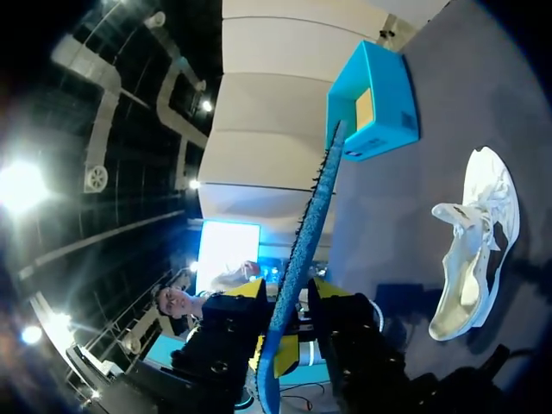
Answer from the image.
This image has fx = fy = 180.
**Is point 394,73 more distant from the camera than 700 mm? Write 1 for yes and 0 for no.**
0

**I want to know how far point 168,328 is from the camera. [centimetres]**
373.4 cm

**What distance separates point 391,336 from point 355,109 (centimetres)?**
84.6 cm

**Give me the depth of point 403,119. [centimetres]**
32.3 cm

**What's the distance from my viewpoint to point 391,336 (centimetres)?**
35.0 cm

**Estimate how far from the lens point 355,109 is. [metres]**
0.658 m

